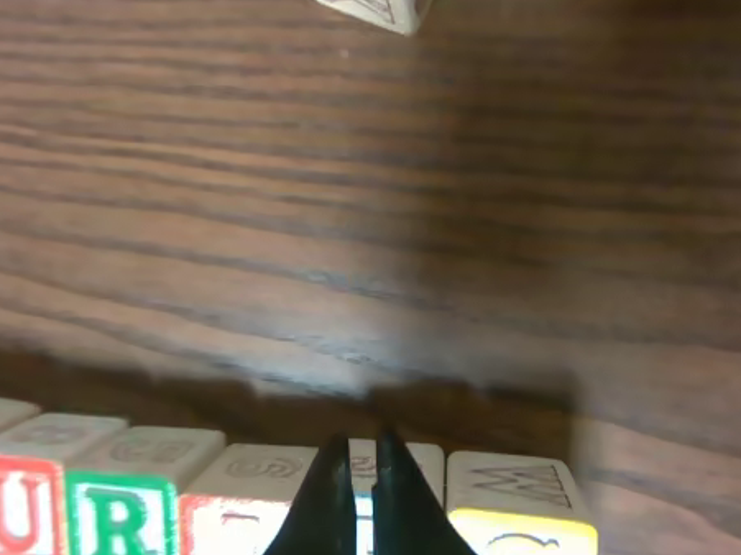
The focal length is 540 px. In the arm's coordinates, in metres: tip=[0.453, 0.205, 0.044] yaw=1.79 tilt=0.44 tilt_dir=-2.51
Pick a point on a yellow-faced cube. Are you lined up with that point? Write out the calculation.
Yellow-faced cube: pixel (518, 513)
Going straight down, the gripper lands at: (381, 404)
Error right in the image: about 0.033 m
Error up in the image: about -0.014 m
Image right, in the arm's axes = (cos(yaw), sin(yaw)) = (cos(1.79), sin(1.79)) = (-0.217, 0.976)
Image up, in the arm's axes = (-sin(yaw), cos(yaw)) = (-0.976, -0.217)
Move = error right * image right + error up * image up = 0.033 * (-0.217, 0.976) + (-0.014) * (-0.976, -0.217) = (0.007, 0.035) m
Goal = tip + move = (0.453, 0.205) + (0.007, 0.035) = (0.460, 0.240) m
Distance to move = sqrt(0.007^2 + 0.035^2) = 0.036 m
Lined up (within 0.02 m)? 0.036 >= 0.02, so no
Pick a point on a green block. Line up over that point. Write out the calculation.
Green block: pixel (124, 526)
Going straight down, the gripper lands at: (381, 404)
Error right in the image: about -0.058 m
Error up in the image: about -0.025 m
Image right, in the arm's axes = (cos(yaw), sin(yaw)) = (cos(1.79), sin(1.79)) = (-0.217, 0.976)
Image up, in the arm's axes = (-sin(yaw), cos(yaw)) = (-0.976, -0.217)
Move = error right * image right + error up * image up = -0.058 * (-0.217, 0.976) + (-0.025) * (-0.976, -0.217) = (0.037, -0.051) m
Goal = tip + move = (0.453, 0.205) + (0.037, -0.051) = (0.490, 0.154) m
Distance to move = sqrt(0.037^2 + (-0.051)^2) = 0.063 m
Lined up to begin with (within 0.02 m)? 0.063 >= 0.02, so no
